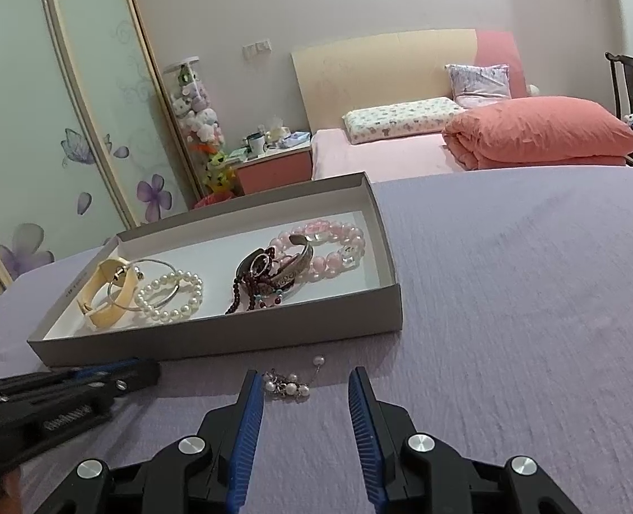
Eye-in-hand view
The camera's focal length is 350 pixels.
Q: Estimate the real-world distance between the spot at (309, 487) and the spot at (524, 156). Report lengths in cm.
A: The distance is about 114.5 cm.
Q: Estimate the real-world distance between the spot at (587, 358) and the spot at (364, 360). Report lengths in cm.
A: The distance is about 13.7 cm.
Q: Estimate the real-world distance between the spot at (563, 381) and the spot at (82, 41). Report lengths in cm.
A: The distance is about 207.3 cm.
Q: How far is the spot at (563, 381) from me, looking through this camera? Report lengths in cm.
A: Approximately 14.1 cm.
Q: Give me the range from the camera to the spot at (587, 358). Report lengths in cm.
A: It's about 14.6 cm away.
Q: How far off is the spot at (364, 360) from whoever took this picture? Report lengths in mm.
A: Somewhere near 192 mm.
